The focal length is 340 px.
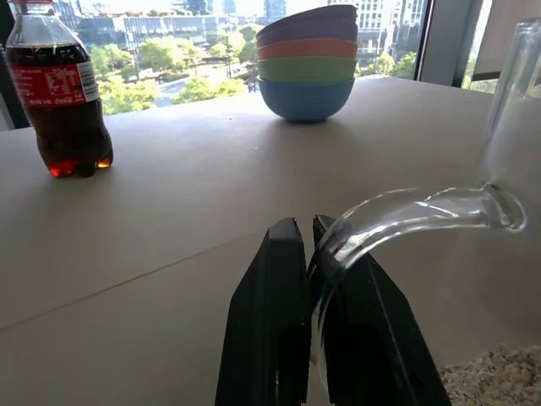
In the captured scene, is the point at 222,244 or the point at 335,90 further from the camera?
the point at 335,90

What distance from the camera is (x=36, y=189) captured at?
275mm

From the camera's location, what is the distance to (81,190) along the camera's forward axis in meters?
0.276

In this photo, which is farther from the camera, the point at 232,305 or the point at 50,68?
the point at 50,68

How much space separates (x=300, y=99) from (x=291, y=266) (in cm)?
36.2

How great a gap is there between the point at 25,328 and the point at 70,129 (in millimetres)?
184

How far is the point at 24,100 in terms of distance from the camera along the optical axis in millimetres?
259

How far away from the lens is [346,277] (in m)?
0.070

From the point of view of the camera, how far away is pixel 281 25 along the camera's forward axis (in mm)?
364

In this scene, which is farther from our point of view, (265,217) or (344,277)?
(265,217)

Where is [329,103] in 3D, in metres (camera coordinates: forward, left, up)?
(0.410, -0.070, 0.124)

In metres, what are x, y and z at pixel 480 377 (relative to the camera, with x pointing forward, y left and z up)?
(0.124, -0.078, -0.065)

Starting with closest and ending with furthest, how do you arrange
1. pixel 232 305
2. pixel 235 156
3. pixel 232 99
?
pixel 232 305 < pixel 235 156 < pixel 232 99

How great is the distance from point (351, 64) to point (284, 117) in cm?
10.0

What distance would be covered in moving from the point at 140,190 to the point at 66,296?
0.123 m

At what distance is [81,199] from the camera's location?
262mm

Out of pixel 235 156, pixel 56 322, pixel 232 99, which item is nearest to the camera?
pixel 56 322

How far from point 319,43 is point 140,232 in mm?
281

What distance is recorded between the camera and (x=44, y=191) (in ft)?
0.892

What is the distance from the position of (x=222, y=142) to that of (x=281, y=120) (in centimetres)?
10.4

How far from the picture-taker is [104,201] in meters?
0.258

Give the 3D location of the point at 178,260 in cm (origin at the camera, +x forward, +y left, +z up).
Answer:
(19.1, 5.4, -3.2)

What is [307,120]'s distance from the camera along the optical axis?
1.402 feet
